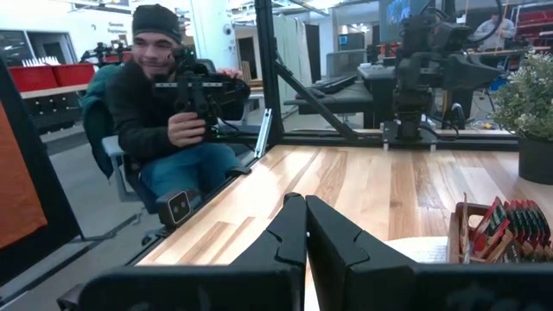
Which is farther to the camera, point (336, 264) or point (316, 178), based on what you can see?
point (316, 178)

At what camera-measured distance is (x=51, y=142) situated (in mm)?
2910

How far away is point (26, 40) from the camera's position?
3462 millimetres

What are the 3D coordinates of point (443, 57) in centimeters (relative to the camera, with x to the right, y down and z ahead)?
(31.3, -18.9, 52.7)

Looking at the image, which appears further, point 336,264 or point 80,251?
point 80,251

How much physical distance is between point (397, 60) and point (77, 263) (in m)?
1.922

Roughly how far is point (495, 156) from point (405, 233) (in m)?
0.374

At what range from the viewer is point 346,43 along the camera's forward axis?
4265 mm

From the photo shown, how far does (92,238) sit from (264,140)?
166.4 centimetres

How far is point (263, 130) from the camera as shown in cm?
76.5

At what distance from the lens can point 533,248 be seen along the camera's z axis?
229mm

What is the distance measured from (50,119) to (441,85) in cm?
346.6

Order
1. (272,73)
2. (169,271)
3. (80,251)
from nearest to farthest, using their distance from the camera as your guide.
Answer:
(169,271)
(272,73)
(80,251)

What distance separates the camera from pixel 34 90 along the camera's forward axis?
217.3cm

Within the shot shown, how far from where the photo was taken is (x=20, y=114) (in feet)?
4.233

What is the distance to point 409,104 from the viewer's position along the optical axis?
0.670 meters

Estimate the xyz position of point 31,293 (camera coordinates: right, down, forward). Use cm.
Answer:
(-125.3, 69.1, 141.4)

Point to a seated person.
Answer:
[169,111]
